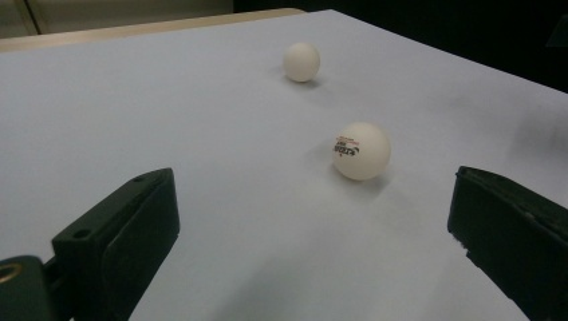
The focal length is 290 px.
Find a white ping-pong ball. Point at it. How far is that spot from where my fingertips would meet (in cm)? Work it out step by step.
Where the fingertips would meet: pixel (309, 179), depth ≈ 11.4 cm
White ping-pong ball: pixel (362, 150), depth ≈ 18.4 cm
Ahead = object depth - fingertip depth = 18.4 - 11.4 = 7.0 cm
Right of the fingertips ≈ 4.0 cm
Down from the fingertips ≈ -1.4 cm
Distance = √(ahead² + right² + down²) = √(7.0² + 4.0² + (-1.4)²) = 8.2 cm
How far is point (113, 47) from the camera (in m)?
0.32
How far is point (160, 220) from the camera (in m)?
0.08
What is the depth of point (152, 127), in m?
0.23
